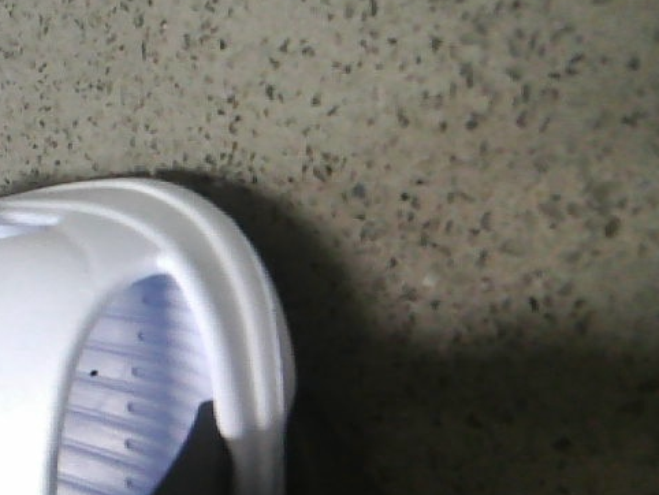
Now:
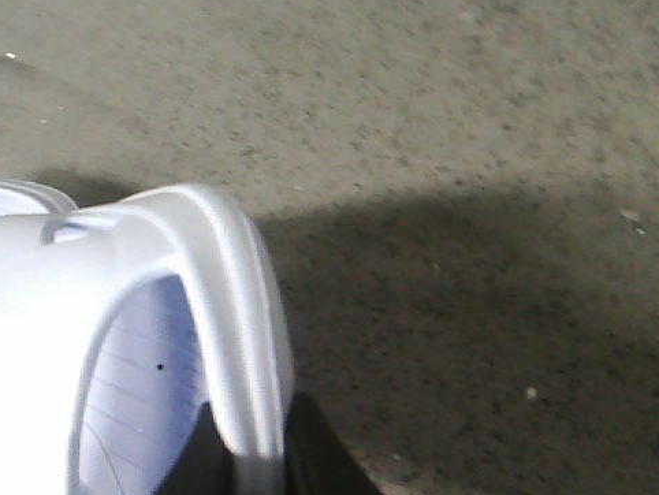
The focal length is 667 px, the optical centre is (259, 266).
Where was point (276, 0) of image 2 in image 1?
out of view
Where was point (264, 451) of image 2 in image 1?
moved
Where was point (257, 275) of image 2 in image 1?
moved
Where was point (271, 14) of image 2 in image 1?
out of view
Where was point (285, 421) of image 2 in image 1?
on the gripper
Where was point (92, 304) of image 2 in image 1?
moved
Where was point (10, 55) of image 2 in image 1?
out of view
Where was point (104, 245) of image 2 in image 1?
moved
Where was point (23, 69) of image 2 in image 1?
out of view
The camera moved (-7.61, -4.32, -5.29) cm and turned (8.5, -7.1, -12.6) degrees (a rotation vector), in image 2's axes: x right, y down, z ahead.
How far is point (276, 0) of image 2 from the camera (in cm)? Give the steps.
In image 1: out of view, so can't triangulate
Depth ~ 36.3 cm
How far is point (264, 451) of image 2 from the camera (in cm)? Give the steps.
In image 1: it moved, so can't triangulate
Depth ~ 9.4 cm
